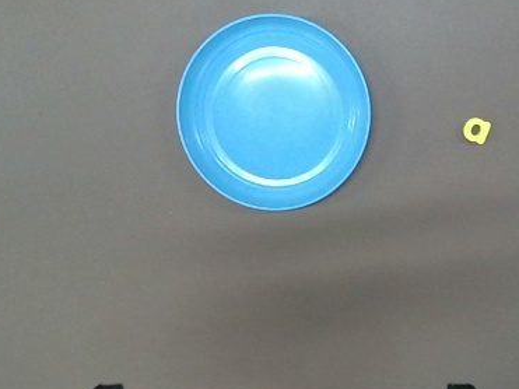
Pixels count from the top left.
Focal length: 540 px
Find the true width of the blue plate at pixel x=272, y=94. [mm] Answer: 197 millimetres
